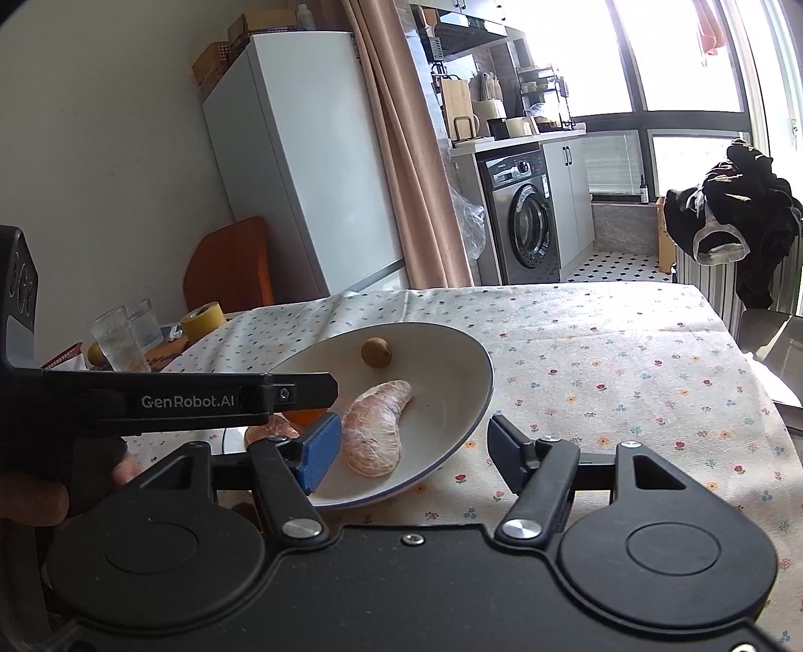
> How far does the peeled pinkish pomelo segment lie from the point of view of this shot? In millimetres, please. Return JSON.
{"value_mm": 249}
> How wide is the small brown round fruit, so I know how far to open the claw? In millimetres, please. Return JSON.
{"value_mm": 29}
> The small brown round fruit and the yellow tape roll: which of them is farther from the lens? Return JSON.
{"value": "yellow tape roll"}
